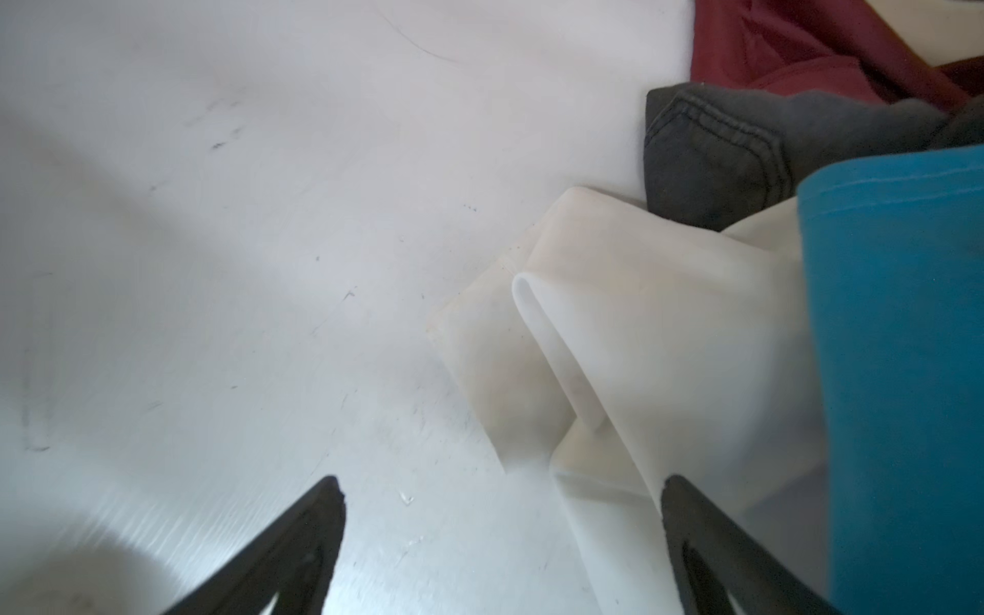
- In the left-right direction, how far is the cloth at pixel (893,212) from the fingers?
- Looks like 11.6 cm right.
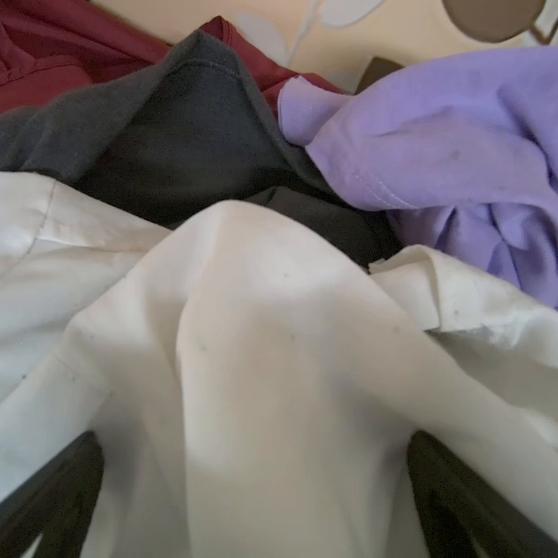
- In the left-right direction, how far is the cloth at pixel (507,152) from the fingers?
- Looks like 13.1 cm right.
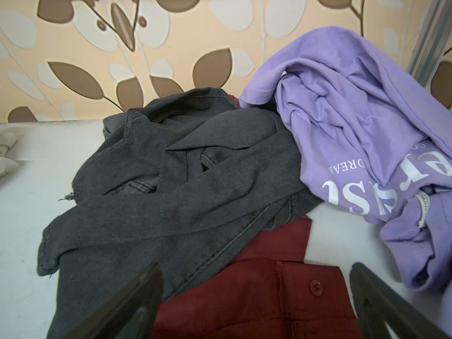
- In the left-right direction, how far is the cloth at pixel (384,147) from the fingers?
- Looks like 14.1 cm right.
